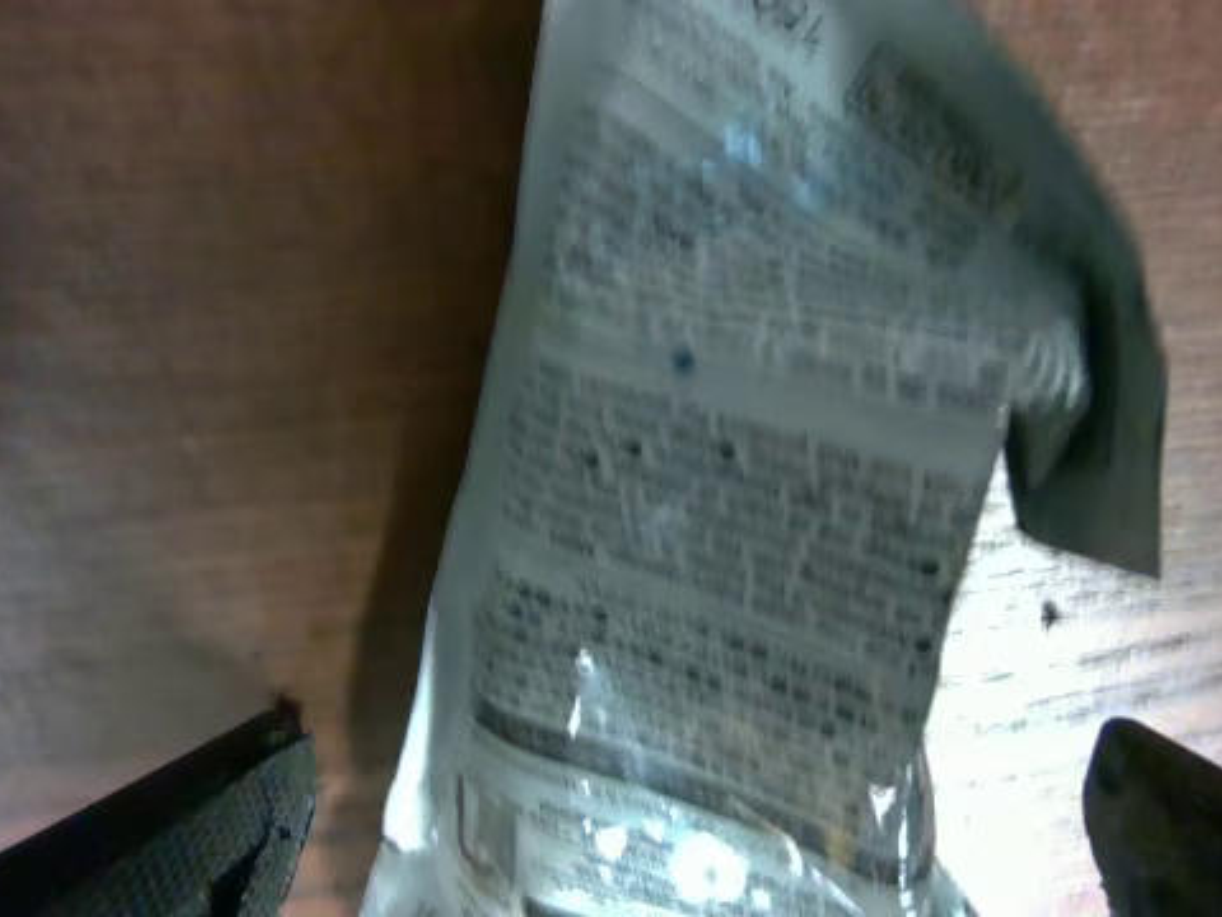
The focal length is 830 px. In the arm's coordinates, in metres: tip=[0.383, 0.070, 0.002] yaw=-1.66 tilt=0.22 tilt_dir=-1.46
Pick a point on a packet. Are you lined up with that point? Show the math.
Packet: pixel (823, 309)
Where the gripper would land: (693, 758)
Gap right in the image ≈ 0.009 m
Gap up in the image ≈ 0.053 m
Image right, in the arm's axes = (cos(yaw), sin(yaw)) = (cos(-1.66), sin(-1.66)) = (-0.089, -0.996)
Image up, in the arm's axes = (-sin(yaw), cos(yaw)) = (0.996, -0.089)
Move = gap right × image right + gap up × image up = 0.009 × (-0.089, -0.996) + 0.053 × (0.996, -0.089) = (0.052, -0.014) m
Target = tip + move = (0.383, 0.070) + (0.052, -0.014) = (0.435, 0.056) m
Distance to move = √(0.052² + (-0.014)²) = 0.054 m
Lined up (within 0.02 m)? 0.054 ≥ 0.02, so no
